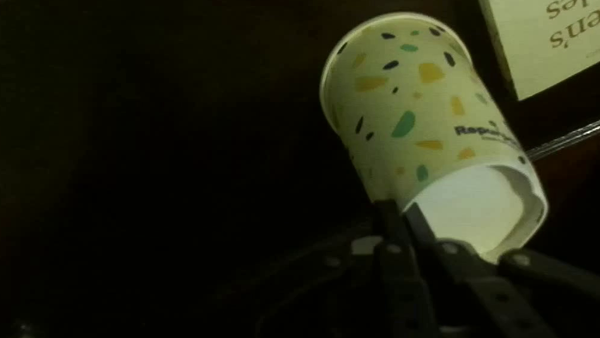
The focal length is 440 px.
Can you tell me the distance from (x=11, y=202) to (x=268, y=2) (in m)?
0.19

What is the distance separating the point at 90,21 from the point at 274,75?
0.09 meters

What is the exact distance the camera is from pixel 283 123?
0.852ft

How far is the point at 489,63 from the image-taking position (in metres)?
0.25

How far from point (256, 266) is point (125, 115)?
14.9 cm

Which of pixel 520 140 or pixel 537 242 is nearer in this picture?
pixel 520 140

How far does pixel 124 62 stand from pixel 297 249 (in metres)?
0.17

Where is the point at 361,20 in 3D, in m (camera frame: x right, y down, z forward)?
(0.032, -0.076, 0.227)

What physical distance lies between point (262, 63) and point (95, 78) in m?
0.09

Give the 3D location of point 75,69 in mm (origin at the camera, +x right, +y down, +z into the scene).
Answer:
(-111, -49, 225)

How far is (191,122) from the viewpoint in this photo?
25.2 cm

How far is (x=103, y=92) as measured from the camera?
234 millimetres

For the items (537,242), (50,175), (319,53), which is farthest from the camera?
(537,242)

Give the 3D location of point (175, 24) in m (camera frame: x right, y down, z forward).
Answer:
(-0.060, -0.070, 0.217)

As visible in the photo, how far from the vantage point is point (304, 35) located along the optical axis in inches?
9.00

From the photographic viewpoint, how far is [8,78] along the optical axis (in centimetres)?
22.4

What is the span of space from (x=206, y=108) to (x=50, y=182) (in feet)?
0.34

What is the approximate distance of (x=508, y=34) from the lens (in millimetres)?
221

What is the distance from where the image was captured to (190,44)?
22.4 centimetres

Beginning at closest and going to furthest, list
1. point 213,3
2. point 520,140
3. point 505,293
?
point 505,293 → point 213,3 → point 520,140

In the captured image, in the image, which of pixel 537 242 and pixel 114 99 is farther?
pixel 537 242

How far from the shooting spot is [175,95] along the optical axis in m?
0.24

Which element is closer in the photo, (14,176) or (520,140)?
(14,176)
